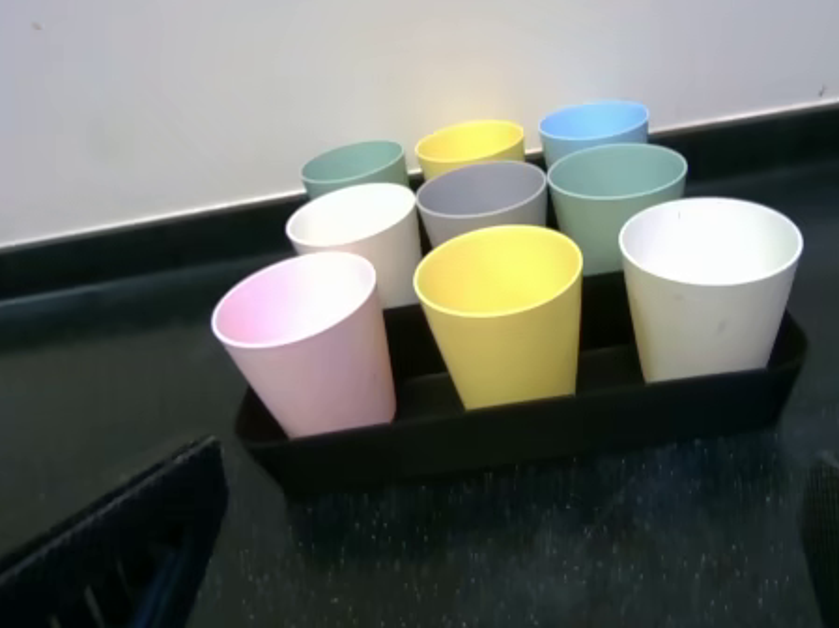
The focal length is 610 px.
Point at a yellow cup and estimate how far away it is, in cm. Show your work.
Location: (499, 275)
Endpoints: (492, 229), (518, 401)
Apparent span = √((518 - 492)² + (401 - 229)²) = 174 px
Actual span ≈ 8.9 cm
Depth = focal length × actual span / apparent span = 610 × 8.9 / 174 = 31.2 cm
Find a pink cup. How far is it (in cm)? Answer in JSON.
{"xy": [296, 318], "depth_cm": 31.8}
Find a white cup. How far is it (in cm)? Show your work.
Location: (711, 247)
Endpoints: (705, 198), (727, 371)
Apparent span = √((727 - 705)² + (371 - 198)²) = 174 px
Actual span ≈ 8.5 cm
Depth = focal length × actual span / apparent span = 610 × 8.5 / 174 = 29.8 cm
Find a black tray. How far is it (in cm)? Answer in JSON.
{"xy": [441, 440], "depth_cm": 27.7}
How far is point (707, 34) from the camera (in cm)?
48.0
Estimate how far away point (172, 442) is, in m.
0.347
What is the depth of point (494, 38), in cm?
47.2
